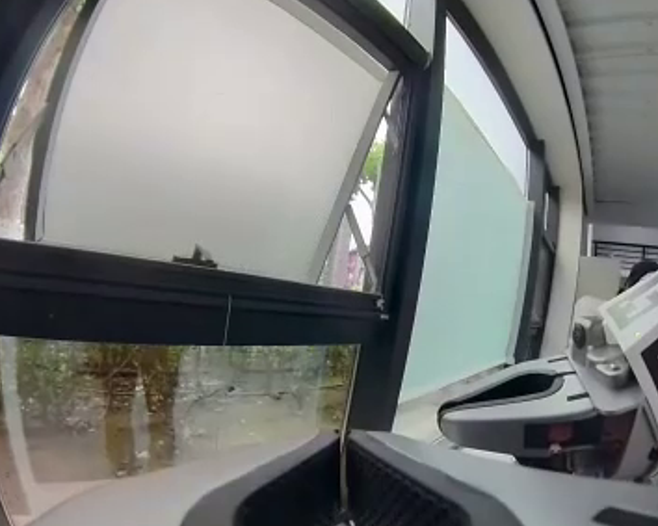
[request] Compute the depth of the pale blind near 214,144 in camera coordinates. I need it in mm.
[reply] It's about 657 mm away.
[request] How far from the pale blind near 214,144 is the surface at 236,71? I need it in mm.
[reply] It comes to 188 mm.
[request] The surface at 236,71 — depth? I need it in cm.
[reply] 62 cm from the camera.
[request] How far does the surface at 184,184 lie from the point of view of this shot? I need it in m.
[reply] The camera is 0.65 m from the surface at 184,184.
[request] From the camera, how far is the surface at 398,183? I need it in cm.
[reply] Somewhere near 75 cm.
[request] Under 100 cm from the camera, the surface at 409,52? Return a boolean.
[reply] True
